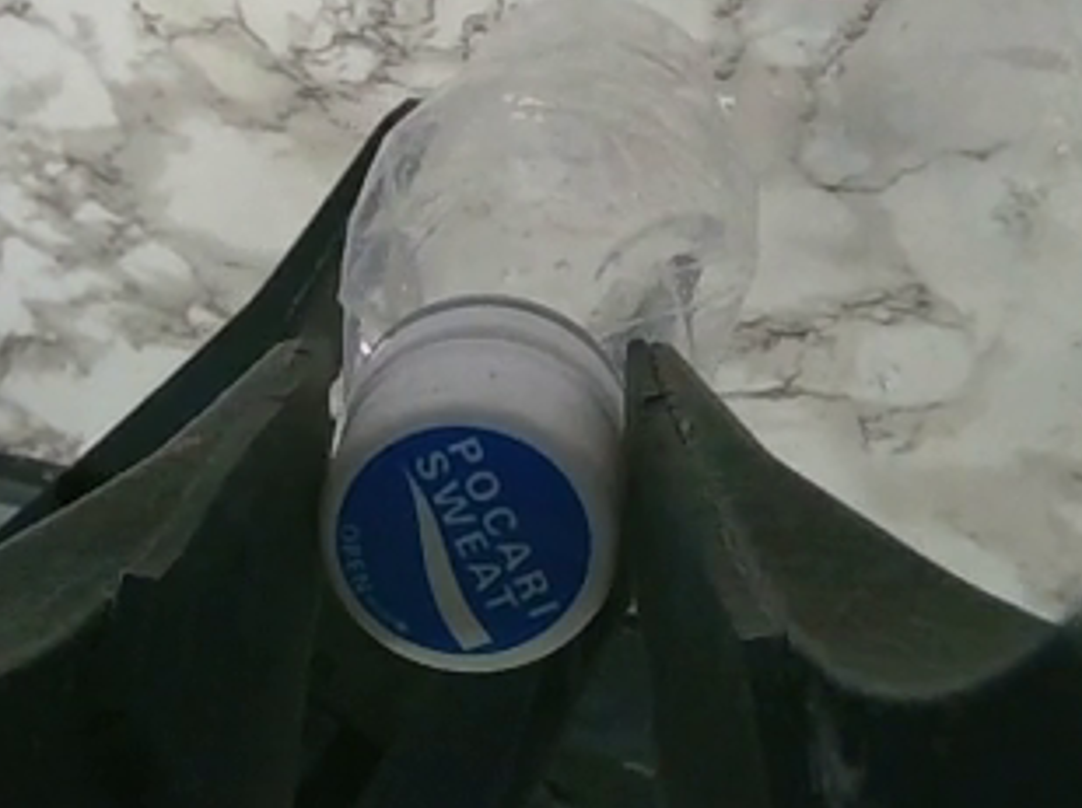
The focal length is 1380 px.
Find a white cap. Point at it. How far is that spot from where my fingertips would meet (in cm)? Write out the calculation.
Where the fingertips would meet: pixel (475, 382), depth ≈ 14.9 cm
White cap: pixel (474, 463), depth ≈ 12.8 cm
Forward = object depth - fingertip depth = 12.8 - 14.9 = -2.1 cm
Right of the fingertips ≈ 0.1 cm
Down from the fingertips ≈ 0.5 cm
Total distance = √(forward² + right² + down²) = √((-2.1)² + 0.1² + 0.5²) = 2.2 cm
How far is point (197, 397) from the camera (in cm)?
21.3
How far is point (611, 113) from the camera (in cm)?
18.3
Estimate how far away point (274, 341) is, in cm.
21.5
